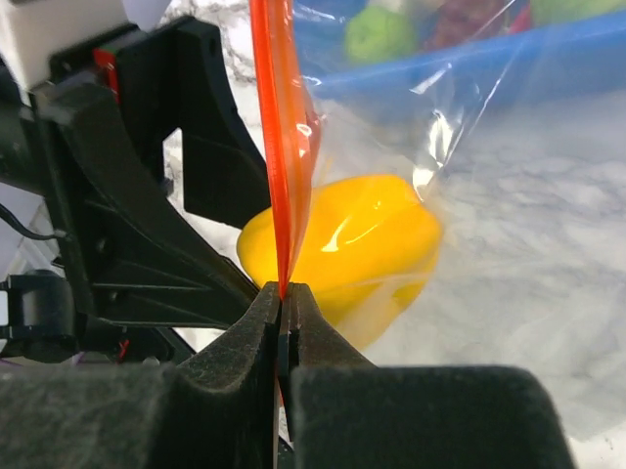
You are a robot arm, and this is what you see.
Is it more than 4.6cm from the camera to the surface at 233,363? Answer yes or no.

yes

